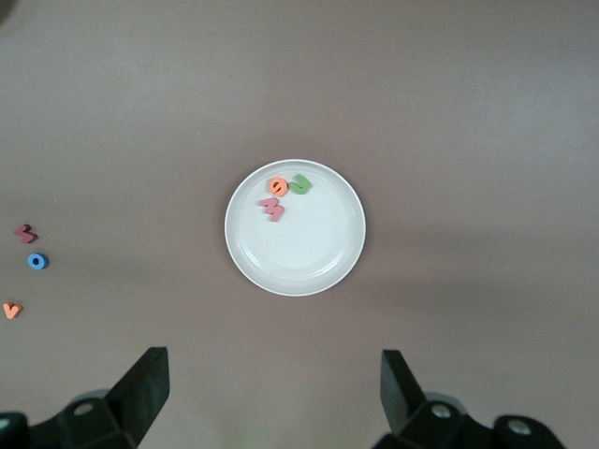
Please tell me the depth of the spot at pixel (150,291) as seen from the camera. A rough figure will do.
Around 56 centimeters.
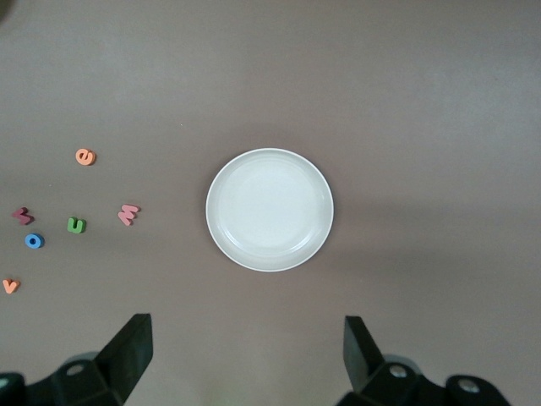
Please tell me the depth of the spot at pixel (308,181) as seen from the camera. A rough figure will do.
Around 51 centimeters.
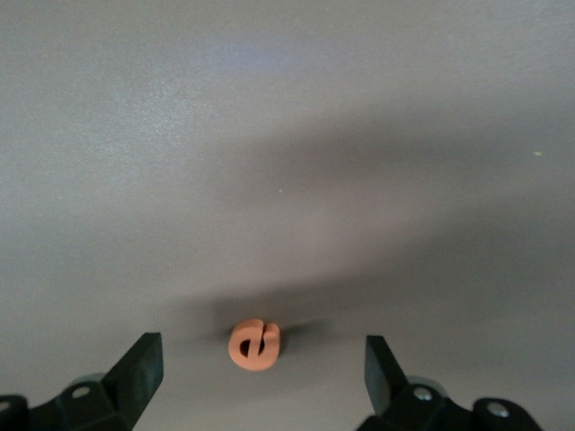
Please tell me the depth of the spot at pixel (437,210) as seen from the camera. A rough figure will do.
Around 16 centimeters.
